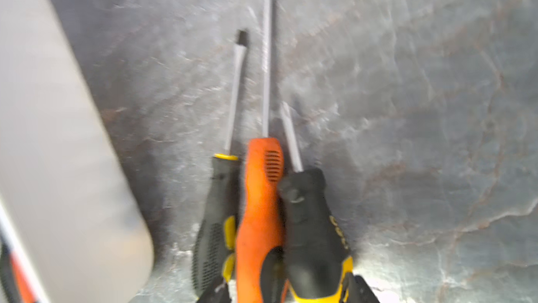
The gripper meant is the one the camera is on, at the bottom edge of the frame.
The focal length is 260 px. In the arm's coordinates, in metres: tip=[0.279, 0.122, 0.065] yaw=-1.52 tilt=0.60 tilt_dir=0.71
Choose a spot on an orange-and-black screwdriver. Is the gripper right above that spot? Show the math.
Orange-and-black screwdriver: at (261, 276)
Going straight down, the gripper lands at: (308, 264)
Gap right in the picture: about -0.027 m
Gap up in the picture: about -0.012 m
Picture right, in the arm's axes = (cos(yaw), sin(yaw)) = (cos(-1.52), sin(-1.52)) = (0.051, -0.999)
Picture up, in the arm's axes = (-sin(yaw), cos(yaw)) = (0.999, 0.051)
Move = gap right * picture right + gap up * picture up = -0.027 * (0.051, -0.999) + (-0.012) * (0.999, 0.051) = (-0.013, 0.026) m
New position = tip + move = (0.279, 0.122) + (-0.013, 0.026) = (0.266, 0.148) m
Distance to move = sqrt((-0.013)^2 + 0.026^2) = 0.029 m
Lined up (within 0.02 m)? 0.029 >= 0.02, so no
